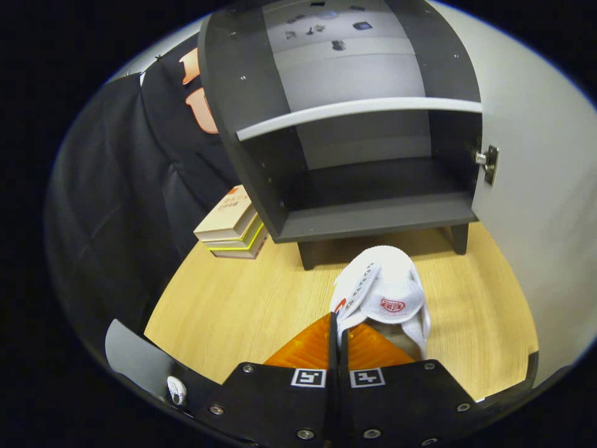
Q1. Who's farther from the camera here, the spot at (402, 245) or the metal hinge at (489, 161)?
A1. spot at (402, 245)

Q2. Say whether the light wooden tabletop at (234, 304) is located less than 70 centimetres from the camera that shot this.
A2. yes

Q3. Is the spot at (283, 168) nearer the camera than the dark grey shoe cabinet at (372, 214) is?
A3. no

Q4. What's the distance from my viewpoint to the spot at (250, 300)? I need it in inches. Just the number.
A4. 15.3

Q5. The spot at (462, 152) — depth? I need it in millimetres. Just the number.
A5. 252

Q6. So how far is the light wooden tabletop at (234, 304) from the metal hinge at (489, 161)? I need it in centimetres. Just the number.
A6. 52.8

